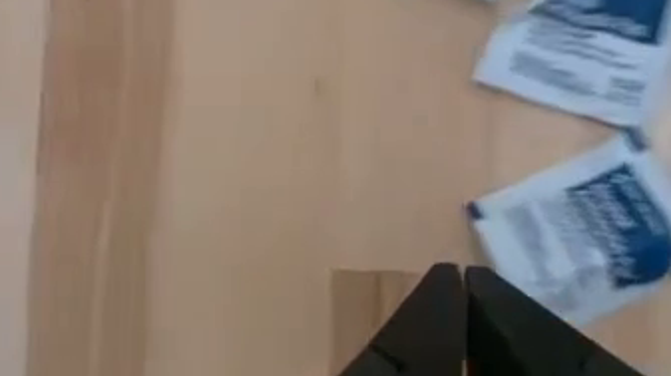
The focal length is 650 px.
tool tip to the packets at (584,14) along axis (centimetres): 9
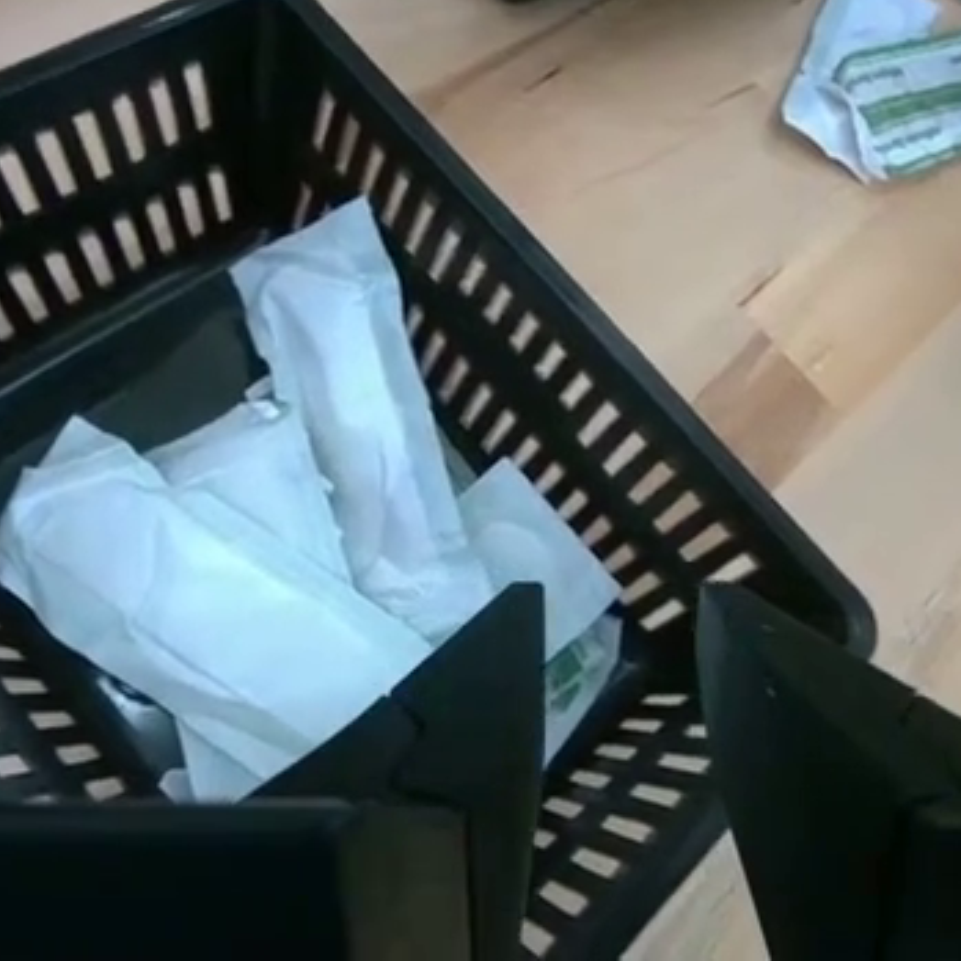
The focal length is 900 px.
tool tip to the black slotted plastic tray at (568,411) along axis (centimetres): 6
